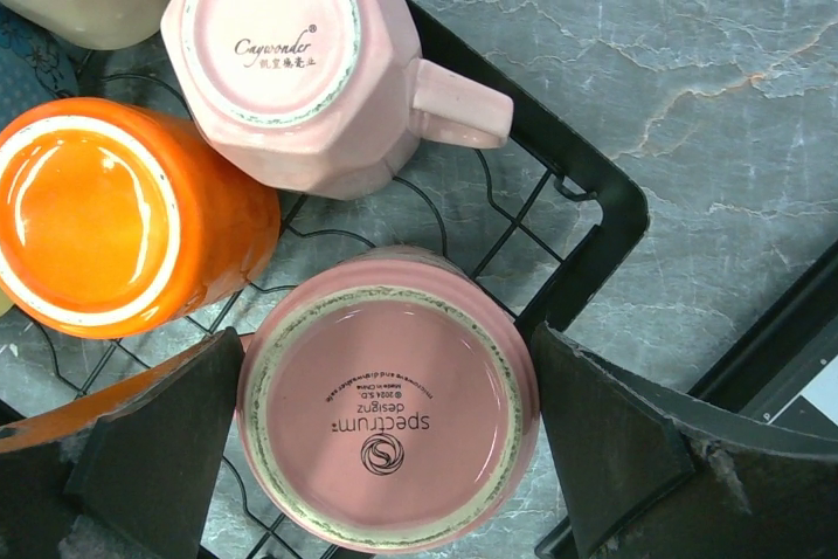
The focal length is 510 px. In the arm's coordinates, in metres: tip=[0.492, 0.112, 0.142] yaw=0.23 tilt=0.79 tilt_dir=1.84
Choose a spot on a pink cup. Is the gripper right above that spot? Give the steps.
Pink cup: pixel (388, 415)
Where the gripper would land: (386, 339)
Gap right in the image ≈ 0.002 m
Gap up in the image ≈ -0.016 m
Image right, in the arm's axes = (cos(yaw), sin(yaw)) = (cos(0.23), sin(0.23)) = (0.974, 0.228)
Image up, in the arm's axes = (-sin(yaw), cos(yaw)) = (-0.228, 0.974)
Move = gap right * image right + gap up * image up = 0.002 * (0.974, 0.228) + (-0.016) * (-0.228, 0.974) = (0.006, -0.015) m
Target = tip + move = (0.492, 0.112) + (0.006, -0.015) = (0.498, 0.097) m
Length of the move = sqrt(0.006^2 + (-0.015)^2) = 0.016 m
Lined up (within 0.02 m)? 0.016 < 0.02, so yes
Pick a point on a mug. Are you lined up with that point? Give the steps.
Mug: pixel (316, 94)
Where the gripper would land: (386, 339)
Gap right in the image ≈ -0.017 m
Gap up in the image ≈ 0.068 m
Image right, in the arm's axes = (cos(yaw), sin(yaw)) = (cos(0.23), sin(0.23)) = (0.974, 0.228)
Image up, in the arm's axes = (-sin(yaw), cos(yaw)) = (-0.228, 0.974)
Move = gap right * image right + gap up * image up = -0.017 * (0.974, 0.228) + 0.068 * (-0.228, 0.974) = (-0.032, 0.062) m
Target = tip + move = (0.492, 0.112) + (-0.032, 0.062) = (0.460, 0.174) m
Length of the move = sqrt((-0.032)^2 + 0.062^2) = 0.070 m
Lined up (within 0.02 m)? 0.070 >= 0.02, so no
